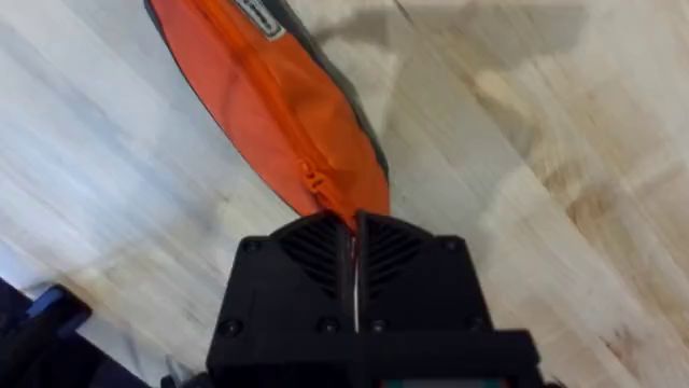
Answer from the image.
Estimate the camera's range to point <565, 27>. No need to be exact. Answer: about 0.28 metres
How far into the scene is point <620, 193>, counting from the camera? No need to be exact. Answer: about 0.32 metres
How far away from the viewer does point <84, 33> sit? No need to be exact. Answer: about 0.30 metres
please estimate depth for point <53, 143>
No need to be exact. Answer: about 0.33 metres
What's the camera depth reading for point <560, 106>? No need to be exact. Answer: about 0.30 metres
